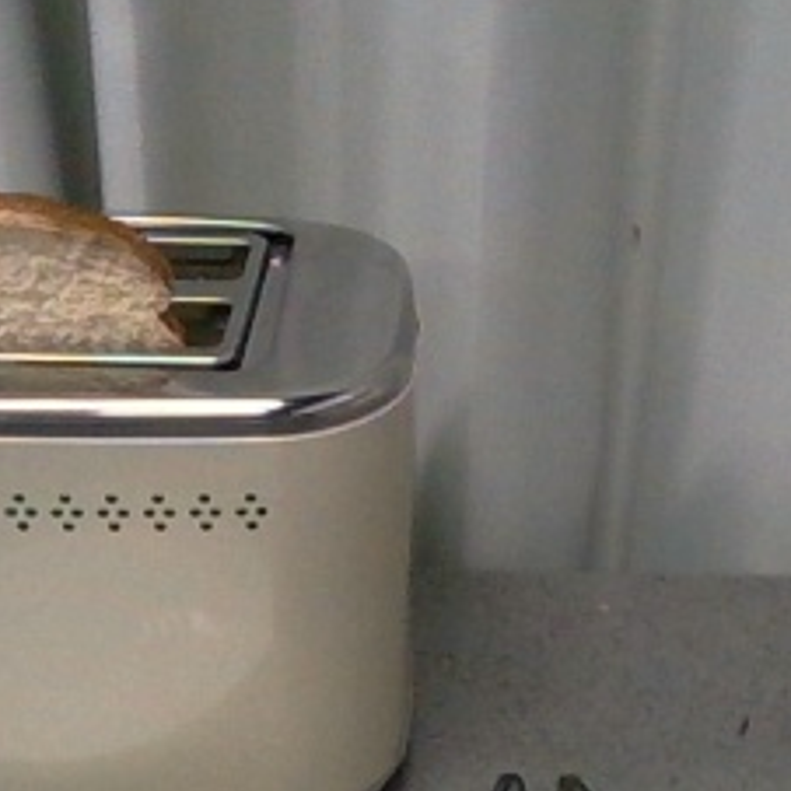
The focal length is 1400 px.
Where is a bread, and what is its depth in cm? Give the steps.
Pixel: (12, 278)
Edge pixels: (19, 194), (19, 351)
Size in pixels = 351 - 194 = 157 px
Actual size: about 4.7 cm
Distance from the camera = focal length * actual size / size in pixels = 1400 * 4.7 / 157 = 41.9 cm
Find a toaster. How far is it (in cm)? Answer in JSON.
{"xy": [19, 593], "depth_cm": 42.0}
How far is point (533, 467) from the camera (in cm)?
65.3
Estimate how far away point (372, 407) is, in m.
0.408
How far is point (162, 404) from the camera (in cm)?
39.1
